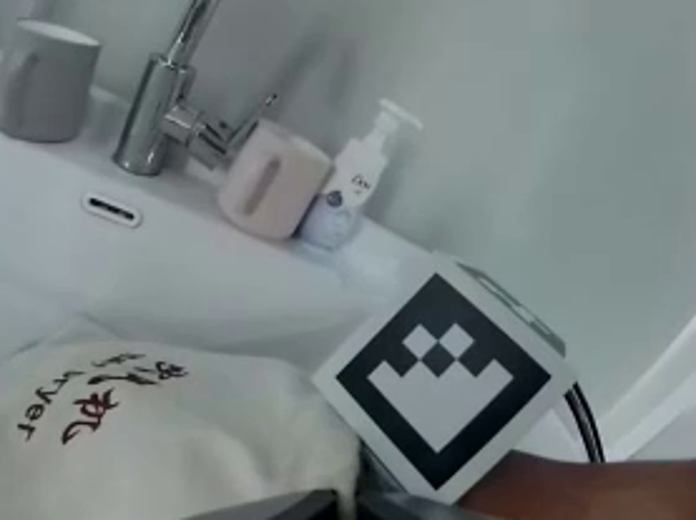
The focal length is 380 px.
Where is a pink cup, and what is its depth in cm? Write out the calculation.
Pixel: (272, 182)
Opposite edges: (242, 229), (299, 137)
Size in the image = sqrt((299 - 242)**2 + (229 - 137)**2) = 108 px
True size ~ 9.7 cm
Distance from the camera = focal length * true size / size in the image = 380 * 9.7 / 108 = 34.1 cm
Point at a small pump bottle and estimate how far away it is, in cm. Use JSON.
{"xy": [368, 167], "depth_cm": 36.6}
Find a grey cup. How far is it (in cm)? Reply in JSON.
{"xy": [46, 81], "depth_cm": 23.6}
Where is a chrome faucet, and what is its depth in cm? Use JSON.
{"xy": [202, 3], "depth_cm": 25.4}
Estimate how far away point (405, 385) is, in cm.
11.6
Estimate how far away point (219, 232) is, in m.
0.34
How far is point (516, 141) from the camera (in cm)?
57.5
